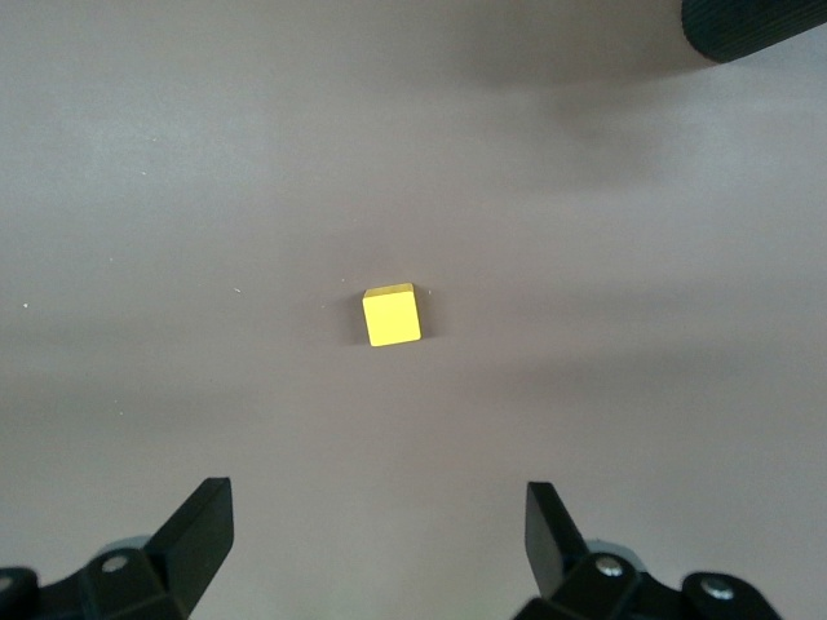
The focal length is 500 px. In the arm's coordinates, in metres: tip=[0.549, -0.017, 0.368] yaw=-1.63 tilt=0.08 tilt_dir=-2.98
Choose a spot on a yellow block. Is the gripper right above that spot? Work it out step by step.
Yellow block: pixel (392, 317)
Going straight down, the gripper lands at: (396, 310)
Gap right in the picture ≈ -0.004 m
Gap up in the picture ≈ -0.006 m
Picture right, in the arm's axes = (cos(yaw), sin(yaw)) = (cos(-1.63), sin(-1.63)) = (-0.059, -0.998)
Picture up, in the arm's axes = (-sin(yaw), cos(yaw)) = (0.998, -0.059)
Move = gap right · picture right + gap up · picture up = -0.004 · (-0.059, -0.998) + (-0.006) · (0.998, -0.059) = (-0.006, 0.004) m
New position = tip + move = (0.549, -0.017) + (-0.006, 0.004) = (0.543, -0.013) m
Length of the move = √((-0.006)² + 0.004²) = 0.007 m
Lined up (within 0.02 m)? 0.007 < 0.02, so yes
